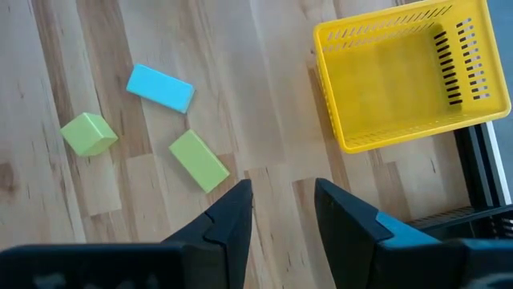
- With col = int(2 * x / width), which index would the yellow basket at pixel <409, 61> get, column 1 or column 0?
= column 1
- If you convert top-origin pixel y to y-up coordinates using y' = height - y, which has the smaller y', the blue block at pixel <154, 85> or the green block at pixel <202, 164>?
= the green block
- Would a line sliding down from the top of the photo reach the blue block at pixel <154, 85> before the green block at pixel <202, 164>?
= yes
